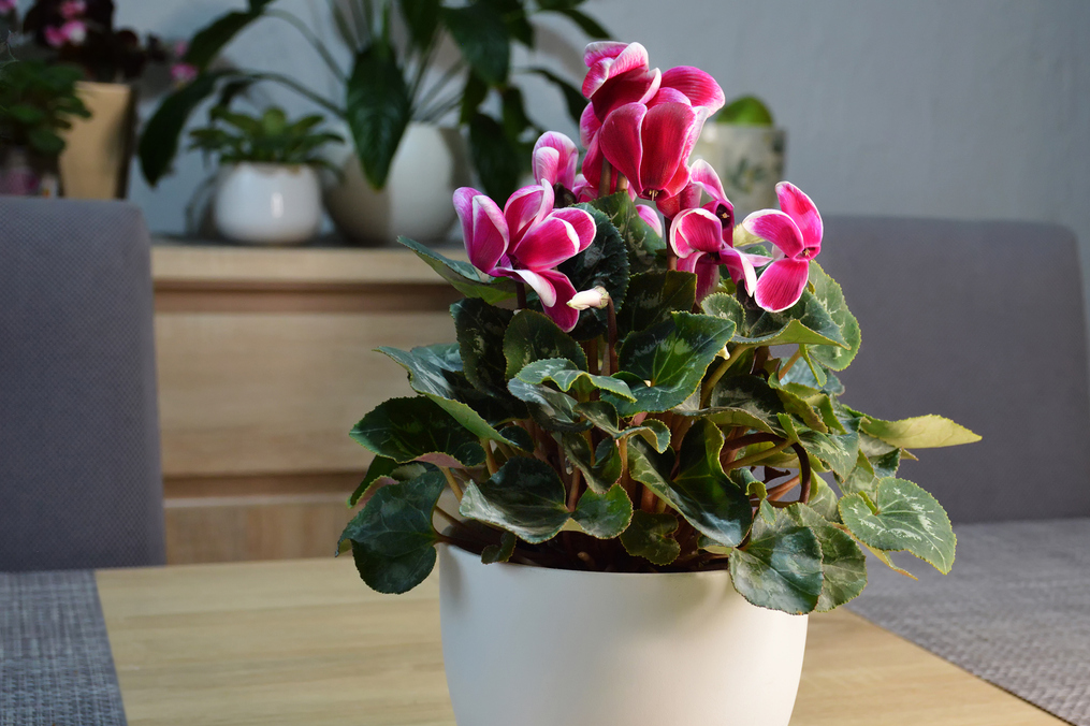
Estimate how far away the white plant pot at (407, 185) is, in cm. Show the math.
Opposite edges: (336, 180), (466, 180)
Physical span ≈ 21.6 cm
Apparent span = 466 - 336 = 130 px
Focal length ≈ 1290 px
Distance = focal length × physical span / apparent span = 1290 × 21.6 / 130 = 214.3 cm
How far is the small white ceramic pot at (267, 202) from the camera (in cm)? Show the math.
Opposite edges: (214, 202), (321, 202)
Physical span ≈ 16.9 cm
Apparent span = 321 - 214 = 107 px
Distance = focal length × physical span / apparent span = 1290 × 16.9 / 107 = 203.7 cm
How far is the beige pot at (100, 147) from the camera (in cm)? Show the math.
Opposite edges: (101, 82), (93, 199)
Physical span ≈ 18.1 cm
Apparent span = √((101 - 93)² + (199 - 82)²) = 117 px
Distance = focal length × physical span / apparent span = 1290 × 18.1 / 117 = 199.6 cm
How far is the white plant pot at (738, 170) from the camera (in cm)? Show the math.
Opposite edges: (738, 125), (738, 222)
Physical span ≈ 16.7 cm
Apparent span = 222 - 125 = 97 px
Distance = focal length × physical span / apparent span = 1290 × 16.7 / 97 = 222.1 cm
